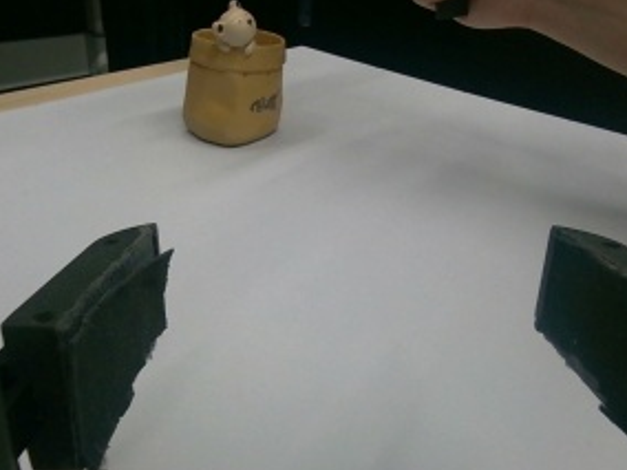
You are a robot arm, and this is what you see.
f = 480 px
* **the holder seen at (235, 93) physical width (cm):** 7.2
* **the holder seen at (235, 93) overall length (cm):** 10.2
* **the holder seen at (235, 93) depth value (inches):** 14.3
